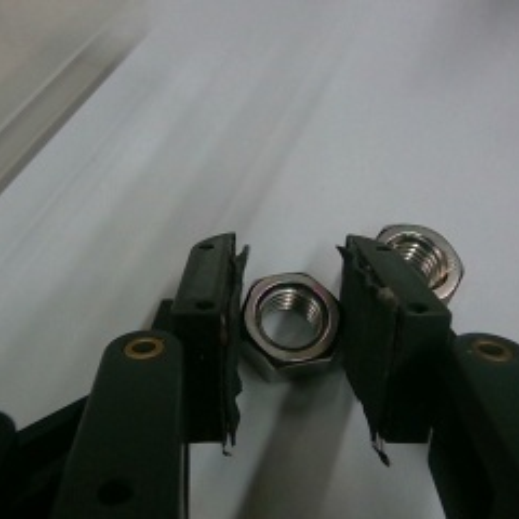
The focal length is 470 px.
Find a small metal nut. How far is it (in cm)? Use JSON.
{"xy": [286, 293], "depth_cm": 9.5}
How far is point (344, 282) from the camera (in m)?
0.09
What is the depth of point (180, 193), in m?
0.13
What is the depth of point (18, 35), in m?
0.16
